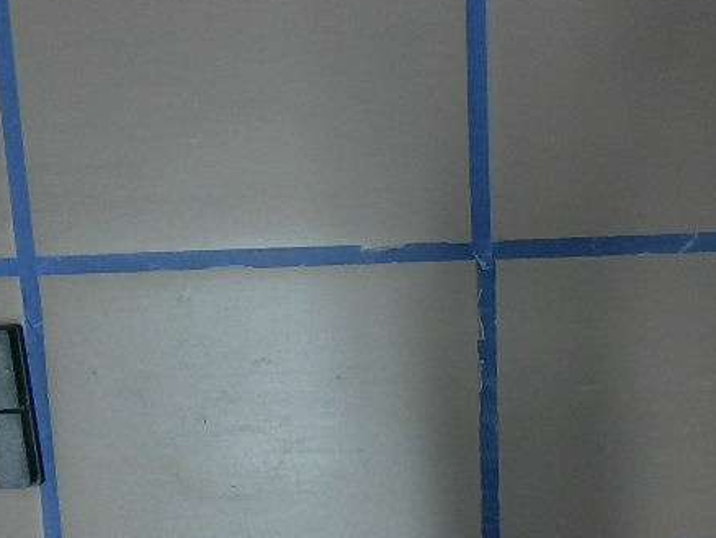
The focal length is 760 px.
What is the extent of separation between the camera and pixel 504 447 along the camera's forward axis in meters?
0.40

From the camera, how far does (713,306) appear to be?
1.264ft

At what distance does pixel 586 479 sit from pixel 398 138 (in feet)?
0.68

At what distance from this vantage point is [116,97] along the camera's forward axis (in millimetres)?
395

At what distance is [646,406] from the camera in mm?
393

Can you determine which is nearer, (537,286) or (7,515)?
(537,286)

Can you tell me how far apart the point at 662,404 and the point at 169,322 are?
0.866ft

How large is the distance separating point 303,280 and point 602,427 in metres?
0.18

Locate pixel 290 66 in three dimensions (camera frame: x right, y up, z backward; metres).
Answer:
(-0.034, 0.102, -0.387)

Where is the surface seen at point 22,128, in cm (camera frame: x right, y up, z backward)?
(-17.4, 7.3, -40.0)

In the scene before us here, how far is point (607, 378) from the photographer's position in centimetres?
39.3

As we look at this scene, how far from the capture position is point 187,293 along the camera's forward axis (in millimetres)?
403

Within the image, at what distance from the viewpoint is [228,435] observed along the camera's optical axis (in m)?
0.41

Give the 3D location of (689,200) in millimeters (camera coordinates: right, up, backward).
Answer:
(167, 35, -381)

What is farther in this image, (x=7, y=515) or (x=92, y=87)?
(x=7, y=515)

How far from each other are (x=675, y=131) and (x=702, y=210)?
1.65 inches

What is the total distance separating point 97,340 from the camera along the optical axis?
0.41 metres

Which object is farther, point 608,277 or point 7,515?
point 7,515

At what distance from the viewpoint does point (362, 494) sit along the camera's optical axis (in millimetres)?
408

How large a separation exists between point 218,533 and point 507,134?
0.868ft

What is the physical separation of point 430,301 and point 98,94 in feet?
0.66
